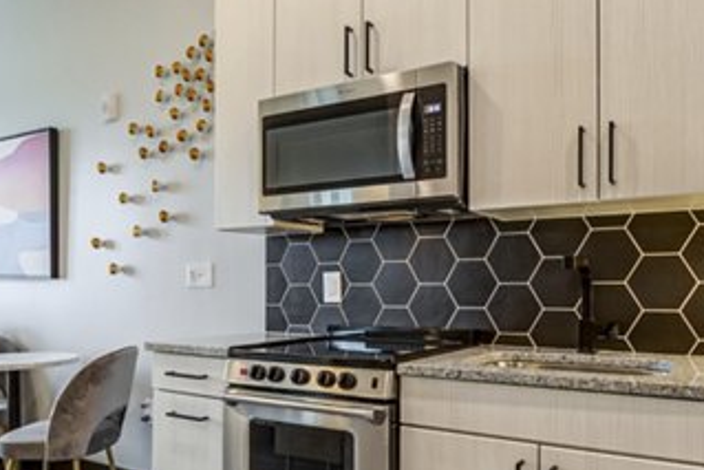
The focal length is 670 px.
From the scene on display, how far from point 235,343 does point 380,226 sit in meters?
0.76

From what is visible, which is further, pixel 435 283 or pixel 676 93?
pixel 435 283

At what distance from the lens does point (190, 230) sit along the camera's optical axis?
3.39 m

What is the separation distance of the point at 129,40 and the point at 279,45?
1.47m

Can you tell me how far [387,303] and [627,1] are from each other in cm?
138

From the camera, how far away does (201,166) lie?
3.37 m

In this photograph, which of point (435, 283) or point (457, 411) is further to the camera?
point (435, 283)

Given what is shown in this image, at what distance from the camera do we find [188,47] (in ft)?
11.3

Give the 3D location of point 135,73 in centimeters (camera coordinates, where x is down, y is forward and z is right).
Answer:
(-87, 371, -118)

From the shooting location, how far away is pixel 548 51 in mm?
2107

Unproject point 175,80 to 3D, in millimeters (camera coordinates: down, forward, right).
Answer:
(-787, 3506, -910)

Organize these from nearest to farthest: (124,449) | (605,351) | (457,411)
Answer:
(457,411)
(605,351)
(124,449)

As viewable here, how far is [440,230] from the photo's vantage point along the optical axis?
8.66 feet

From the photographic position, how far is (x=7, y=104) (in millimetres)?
4419

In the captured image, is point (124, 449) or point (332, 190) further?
point (124, 449)

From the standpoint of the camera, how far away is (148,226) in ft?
11.7

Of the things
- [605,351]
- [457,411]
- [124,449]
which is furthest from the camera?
[124,449]

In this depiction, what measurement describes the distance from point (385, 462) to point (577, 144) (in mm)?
1107

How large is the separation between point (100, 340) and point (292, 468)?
2.09 m

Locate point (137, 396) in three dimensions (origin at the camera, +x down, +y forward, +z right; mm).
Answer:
(869, 3563, -1153)

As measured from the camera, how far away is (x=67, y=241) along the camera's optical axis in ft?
13.1

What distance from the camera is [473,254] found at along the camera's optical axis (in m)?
2.55

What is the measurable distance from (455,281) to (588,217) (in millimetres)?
537
